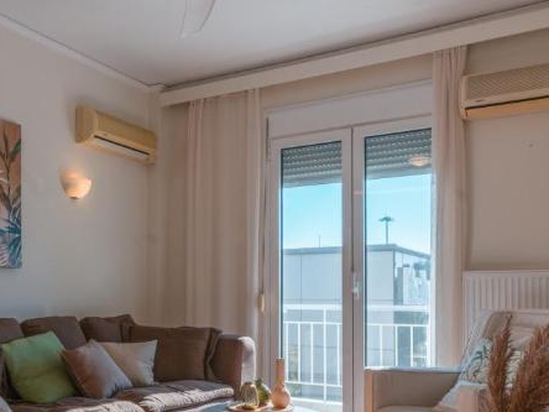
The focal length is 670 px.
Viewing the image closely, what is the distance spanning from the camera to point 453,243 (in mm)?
4731

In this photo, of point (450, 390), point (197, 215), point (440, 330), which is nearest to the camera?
point (450, 390)

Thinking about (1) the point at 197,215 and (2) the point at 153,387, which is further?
(1) the point at 197,215

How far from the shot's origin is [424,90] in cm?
513

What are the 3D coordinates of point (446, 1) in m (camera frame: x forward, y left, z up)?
(4.57, -1.02, 1.25)

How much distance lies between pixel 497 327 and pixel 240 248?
85.9 inches

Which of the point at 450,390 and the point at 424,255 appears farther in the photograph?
the point at 424,255

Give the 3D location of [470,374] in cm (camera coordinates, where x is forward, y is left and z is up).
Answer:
(361, -96, -86)

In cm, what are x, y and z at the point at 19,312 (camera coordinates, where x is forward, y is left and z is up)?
(423, 169, -70)

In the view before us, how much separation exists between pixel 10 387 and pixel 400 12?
3370mm

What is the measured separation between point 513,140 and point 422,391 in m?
1.89

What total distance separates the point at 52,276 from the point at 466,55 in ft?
10.5

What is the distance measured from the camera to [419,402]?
146 inches

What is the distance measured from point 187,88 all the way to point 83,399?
3049 mm

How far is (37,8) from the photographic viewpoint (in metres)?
4.22

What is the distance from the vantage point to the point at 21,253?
4.28 meters

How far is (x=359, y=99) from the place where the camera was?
5328 mm

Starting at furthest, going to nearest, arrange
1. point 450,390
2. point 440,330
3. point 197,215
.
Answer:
point 197,215 → point 440,330 → point 450,390

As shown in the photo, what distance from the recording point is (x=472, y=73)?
4.88 metres

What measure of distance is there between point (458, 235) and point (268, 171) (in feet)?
5.11

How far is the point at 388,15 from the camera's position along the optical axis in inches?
186

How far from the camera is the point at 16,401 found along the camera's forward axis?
3.42 metres
